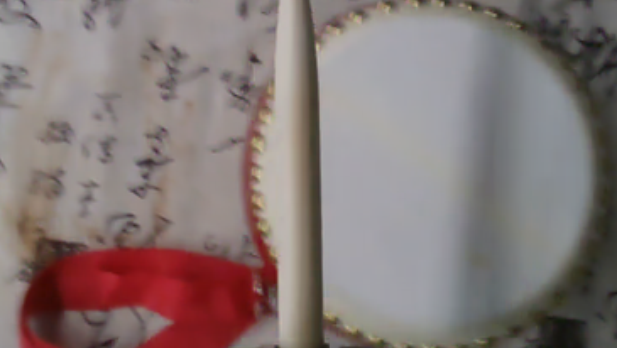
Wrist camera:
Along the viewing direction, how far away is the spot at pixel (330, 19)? Roughly 18.1 in
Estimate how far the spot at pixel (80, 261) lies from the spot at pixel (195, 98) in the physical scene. Roughly 4.6 in
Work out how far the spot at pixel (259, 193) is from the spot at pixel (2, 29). Roughly 8.8 in
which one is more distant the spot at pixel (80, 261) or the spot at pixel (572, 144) The spot at pixel (80, 261)
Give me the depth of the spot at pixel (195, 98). Roughly 18.3 in
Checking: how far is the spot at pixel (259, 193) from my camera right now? Roughly 14.0 in
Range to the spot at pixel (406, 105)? Roughly 13.5 in
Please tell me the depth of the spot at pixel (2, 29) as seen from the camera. Roughly 18.5 in
